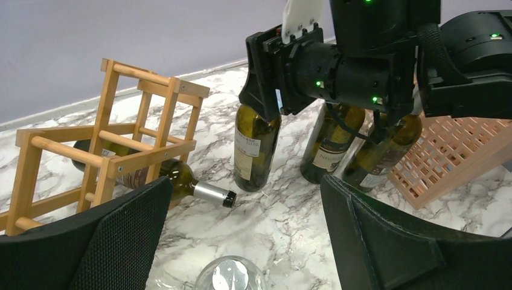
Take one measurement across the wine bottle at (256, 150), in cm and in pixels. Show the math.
Physical size ~ 6.8 cm
Endpoints: (234, 145), (273, 154)
Size in the image = sqrt((273 - 234)**2 + (154 - 145)**2) = 40 px
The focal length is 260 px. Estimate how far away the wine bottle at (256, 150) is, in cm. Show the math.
Distance = focal length * physical size / size in the image = 260 * 6.8 / 40 = 44.2 cm
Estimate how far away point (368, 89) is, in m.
0.222
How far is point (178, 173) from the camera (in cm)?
44.3
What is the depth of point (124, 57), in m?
0.637
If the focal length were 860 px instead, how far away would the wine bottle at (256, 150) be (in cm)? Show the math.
Distance = focal length * physical size / size in the image = 860 * 6.8 / 40 = 146.2 cm
